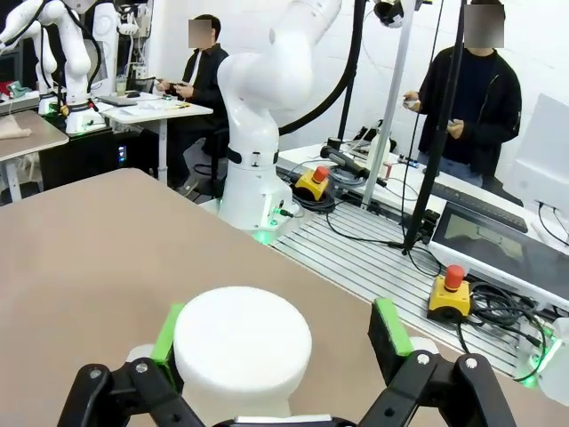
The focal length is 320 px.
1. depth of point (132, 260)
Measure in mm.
398 mm.
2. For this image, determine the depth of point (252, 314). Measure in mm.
120 mm.
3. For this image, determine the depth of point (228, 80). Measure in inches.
24.9 in.
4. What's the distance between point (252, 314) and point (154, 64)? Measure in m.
4.819 m.
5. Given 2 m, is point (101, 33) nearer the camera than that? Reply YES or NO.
NO.
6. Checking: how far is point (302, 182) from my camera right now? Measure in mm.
907 mm.
